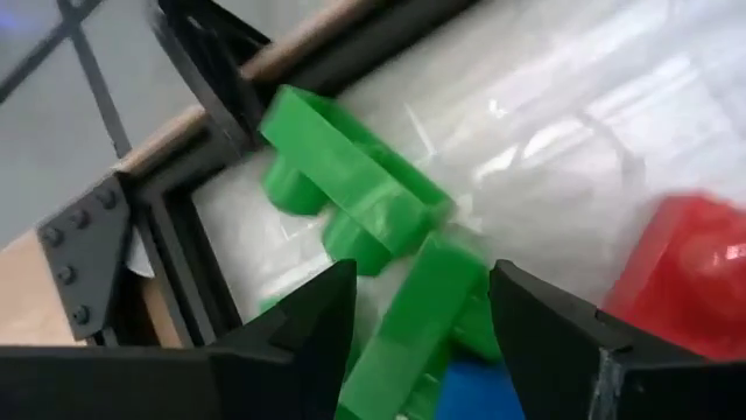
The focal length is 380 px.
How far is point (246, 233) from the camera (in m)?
0.182
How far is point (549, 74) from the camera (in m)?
0.140
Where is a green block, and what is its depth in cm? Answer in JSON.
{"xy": [338, 165], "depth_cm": 13.2}
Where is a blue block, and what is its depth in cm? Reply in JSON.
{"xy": [478, 392], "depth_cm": 12.0}
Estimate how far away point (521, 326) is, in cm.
8.2
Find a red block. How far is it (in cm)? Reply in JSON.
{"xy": [677, 295], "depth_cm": 10.9}
